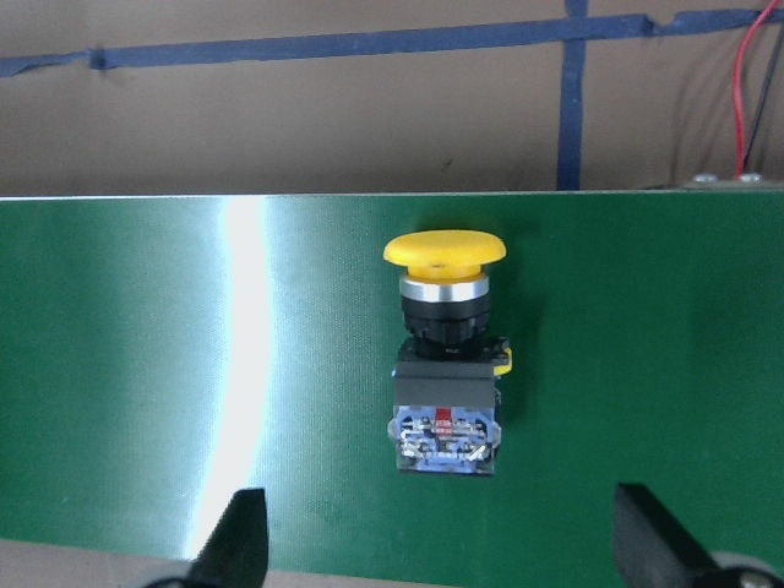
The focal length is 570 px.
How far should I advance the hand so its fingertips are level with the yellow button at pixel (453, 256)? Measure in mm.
28 millimetres

